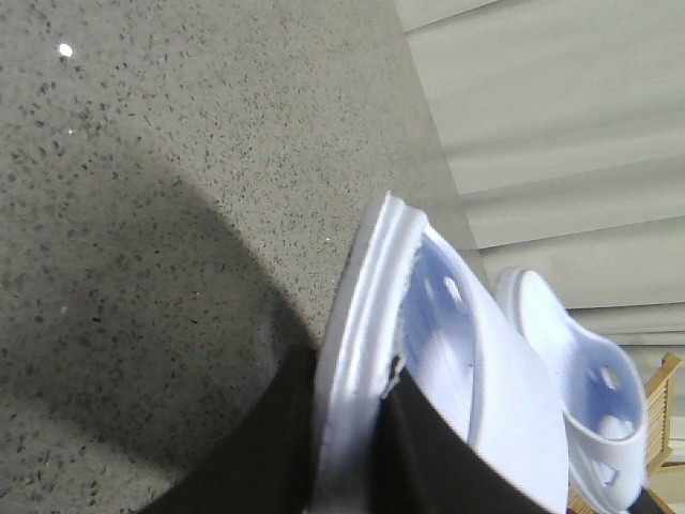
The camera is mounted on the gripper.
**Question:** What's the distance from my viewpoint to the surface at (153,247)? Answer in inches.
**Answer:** 8.1

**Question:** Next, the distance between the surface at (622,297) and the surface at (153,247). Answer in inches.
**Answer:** 34.0

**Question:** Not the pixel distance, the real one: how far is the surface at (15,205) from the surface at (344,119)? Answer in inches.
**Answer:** 10.4

